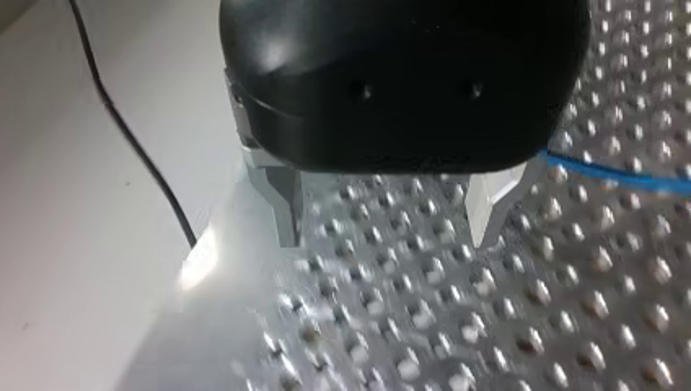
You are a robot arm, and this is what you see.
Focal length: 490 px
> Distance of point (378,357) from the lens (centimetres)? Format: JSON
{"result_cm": 18.9}
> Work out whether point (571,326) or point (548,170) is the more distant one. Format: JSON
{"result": "point (548,170)"}
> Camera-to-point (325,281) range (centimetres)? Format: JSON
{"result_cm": 21.4}
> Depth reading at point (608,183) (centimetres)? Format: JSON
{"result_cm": 21.2}
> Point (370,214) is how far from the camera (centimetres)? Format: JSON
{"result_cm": 23.0}
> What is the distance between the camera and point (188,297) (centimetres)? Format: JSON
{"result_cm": 22.3}
